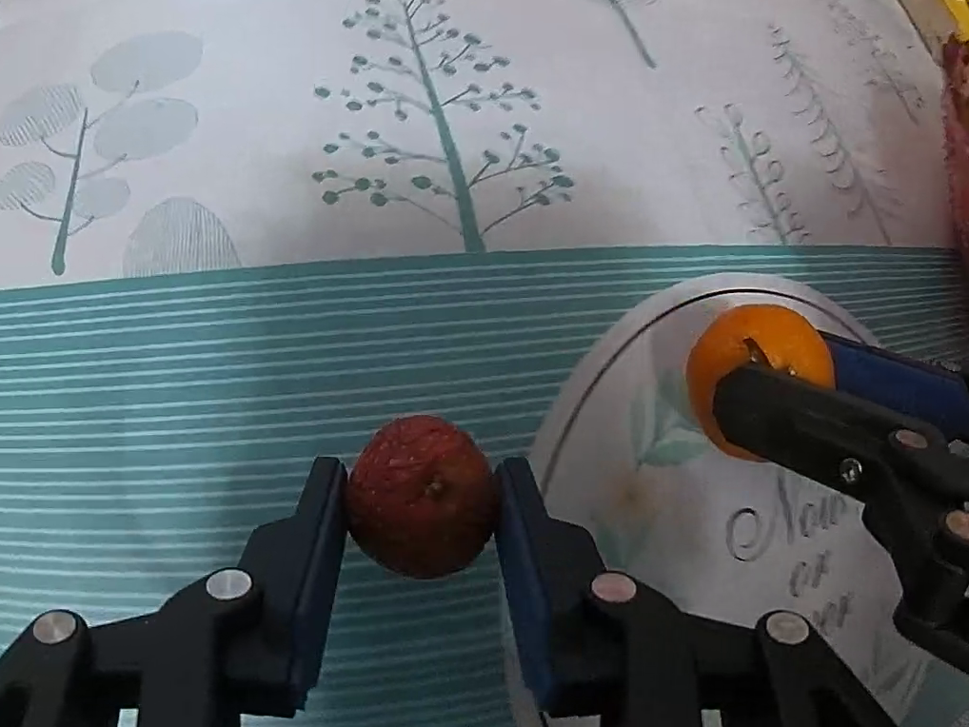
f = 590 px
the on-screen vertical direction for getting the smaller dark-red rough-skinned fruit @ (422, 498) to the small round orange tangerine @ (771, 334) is up
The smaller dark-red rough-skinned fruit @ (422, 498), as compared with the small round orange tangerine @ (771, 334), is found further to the left in the image.
